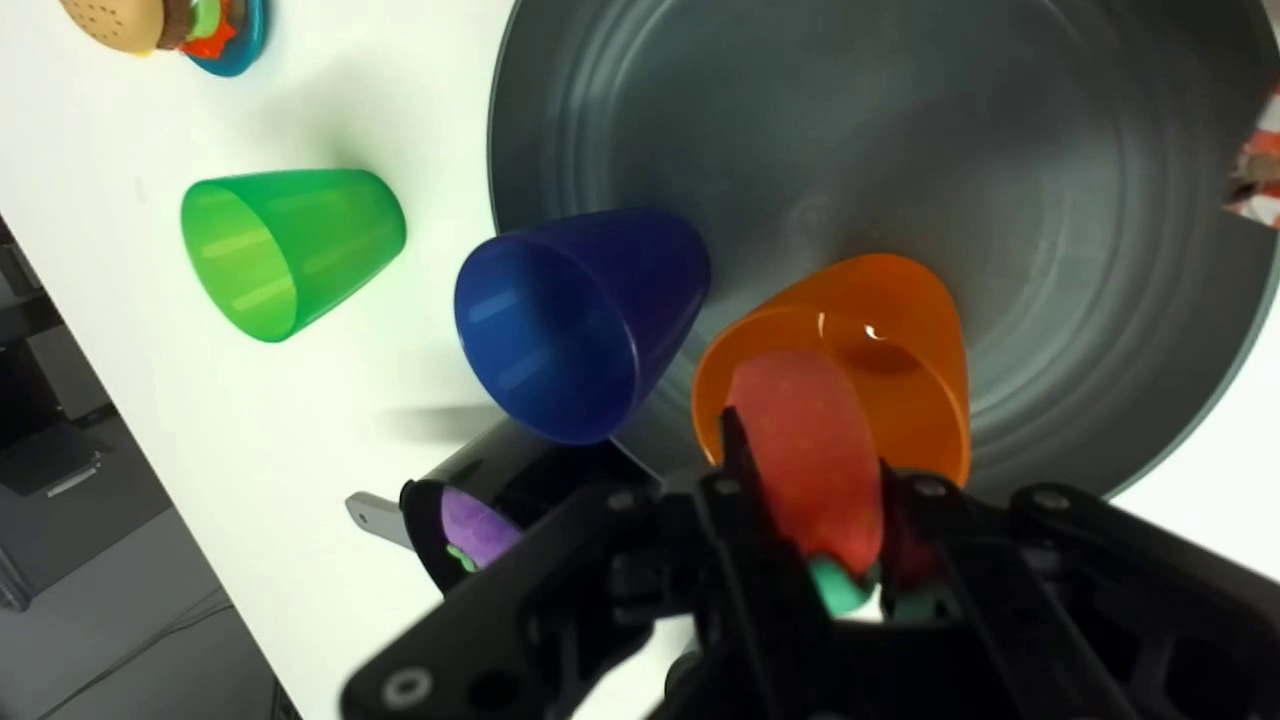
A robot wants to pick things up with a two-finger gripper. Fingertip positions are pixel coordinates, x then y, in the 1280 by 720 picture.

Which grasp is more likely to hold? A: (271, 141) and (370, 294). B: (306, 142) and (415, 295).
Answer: A

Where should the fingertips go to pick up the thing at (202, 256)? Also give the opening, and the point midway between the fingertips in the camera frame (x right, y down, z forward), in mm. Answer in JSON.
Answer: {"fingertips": [[243, 155], [336, 328]], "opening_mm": 90, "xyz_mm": [-170, -56, 355]}

